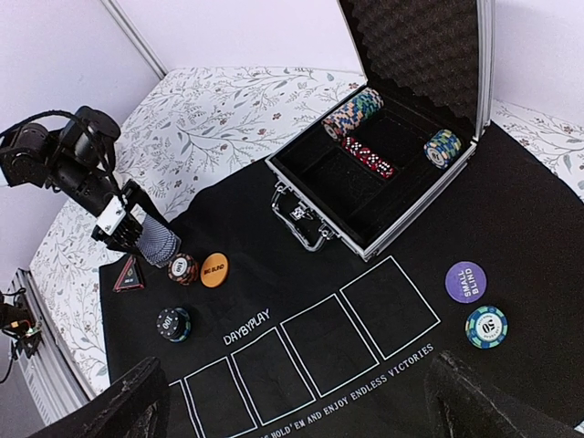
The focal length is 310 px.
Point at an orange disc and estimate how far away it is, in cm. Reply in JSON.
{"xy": [215, 266], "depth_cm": 40.6}
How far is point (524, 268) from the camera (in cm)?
27.4
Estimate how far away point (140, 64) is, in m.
0.785
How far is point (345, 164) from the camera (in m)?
0.411
